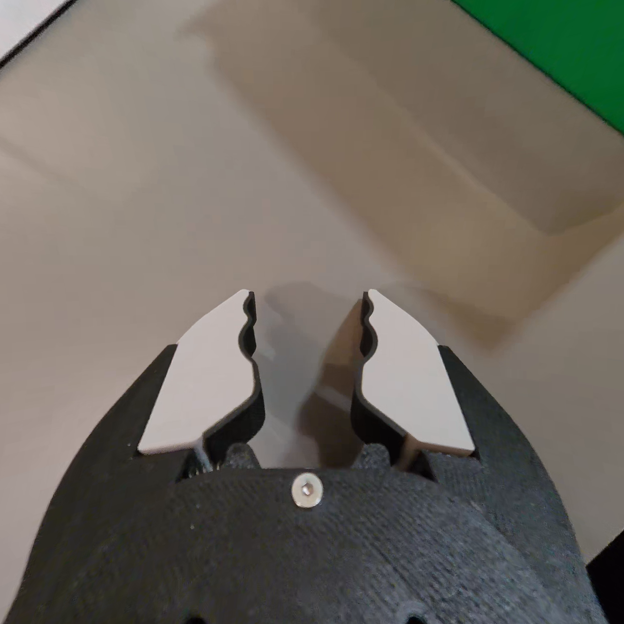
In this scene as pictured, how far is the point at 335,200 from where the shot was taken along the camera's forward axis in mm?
155

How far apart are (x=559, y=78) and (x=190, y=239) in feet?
0.755

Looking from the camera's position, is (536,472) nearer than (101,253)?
Yes

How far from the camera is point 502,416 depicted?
0.068 m

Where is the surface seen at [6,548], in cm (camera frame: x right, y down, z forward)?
(-17.5, 13.5, 14.9)

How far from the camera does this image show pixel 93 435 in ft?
0.208

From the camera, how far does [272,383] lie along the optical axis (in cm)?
14.6

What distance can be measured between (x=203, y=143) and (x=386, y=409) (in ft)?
0.623

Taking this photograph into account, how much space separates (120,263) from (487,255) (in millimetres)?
217

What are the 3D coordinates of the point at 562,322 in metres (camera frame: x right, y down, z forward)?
(0.129, 0.005, 0.135)

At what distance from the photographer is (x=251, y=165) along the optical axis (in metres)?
0.164

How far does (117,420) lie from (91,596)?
0.036 metres

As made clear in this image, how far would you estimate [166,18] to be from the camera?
0.184 metres

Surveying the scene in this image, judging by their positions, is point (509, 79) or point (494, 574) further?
point (509, 79)

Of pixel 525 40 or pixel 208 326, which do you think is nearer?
pixel 208 326

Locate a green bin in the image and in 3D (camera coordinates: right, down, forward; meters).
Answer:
[557,44], at (0.128, -0.140, 0.137)

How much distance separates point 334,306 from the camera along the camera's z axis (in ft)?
0.486

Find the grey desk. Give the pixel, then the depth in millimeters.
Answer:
(135, 202), 169 millimeters

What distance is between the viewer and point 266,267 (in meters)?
0.155
